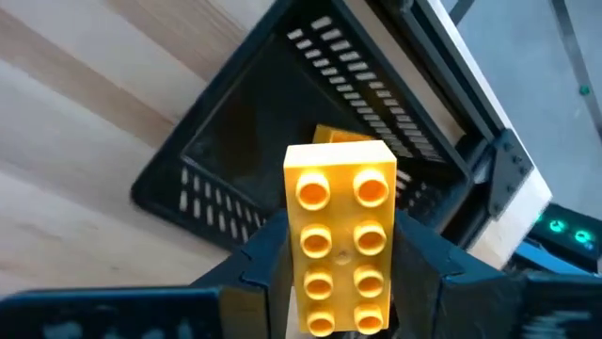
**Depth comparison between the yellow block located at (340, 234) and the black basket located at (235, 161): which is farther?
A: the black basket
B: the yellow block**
A

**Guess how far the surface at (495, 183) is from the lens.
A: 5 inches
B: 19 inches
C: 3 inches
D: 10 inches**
D

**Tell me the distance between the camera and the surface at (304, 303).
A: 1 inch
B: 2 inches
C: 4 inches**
C

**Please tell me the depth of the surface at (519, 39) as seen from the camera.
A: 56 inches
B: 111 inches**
A

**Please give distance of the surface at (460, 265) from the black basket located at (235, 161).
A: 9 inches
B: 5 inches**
B

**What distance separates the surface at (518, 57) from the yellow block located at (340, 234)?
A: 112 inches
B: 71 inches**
B

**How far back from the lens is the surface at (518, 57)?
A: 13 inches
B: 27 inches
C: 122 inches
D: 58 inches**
D

